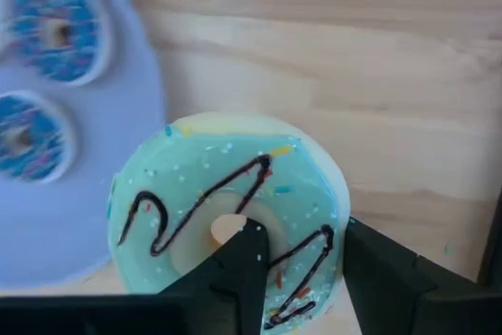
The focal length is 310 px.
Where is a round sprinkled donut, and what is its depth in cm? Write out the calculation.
Pixel: (24, 130)
Endpoints: (4, 94), (48, 182)
Size in the image = sqrt((48 - 4)^2 + (182 - 94)^2) = 98 px
Actual size: about 4.9 cm
Depth = focal length * actual size / size in the image = 310 * 4.9 / 98 = 15.5 cm
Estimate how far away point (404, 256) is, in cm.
7.3
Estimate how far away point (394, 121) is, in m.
0.168
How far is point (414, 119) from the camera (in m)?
0.168
